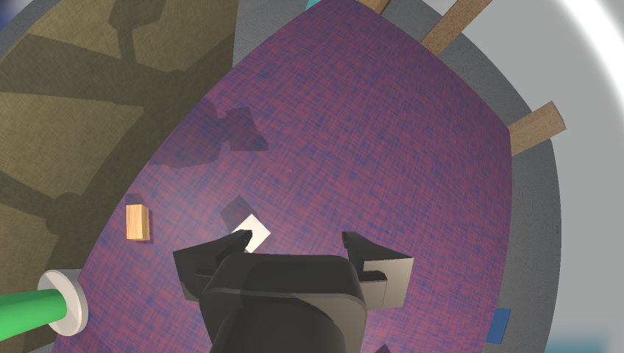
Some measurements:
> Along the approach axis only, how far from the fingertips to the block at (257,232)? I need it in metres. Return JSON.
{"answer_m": 0.079}
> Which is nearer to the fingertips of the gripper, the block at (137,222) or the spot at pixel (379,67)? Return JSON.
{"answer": "block at (137,222)"}
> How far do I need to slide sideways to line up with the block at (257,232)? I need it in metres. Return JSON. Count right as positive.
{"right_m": -0.048}
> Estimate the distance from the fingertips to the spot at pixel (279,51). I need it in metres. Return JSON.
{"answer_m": 0.351}
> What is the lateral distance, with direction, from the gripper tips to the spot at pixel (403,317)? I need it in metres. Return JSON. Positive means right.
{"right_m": 0.151}
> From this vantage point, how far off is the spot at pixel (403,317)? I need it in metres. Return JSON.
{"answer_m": 0.305}
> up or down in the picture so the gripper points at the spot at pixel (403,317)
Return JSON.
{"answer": "down"}
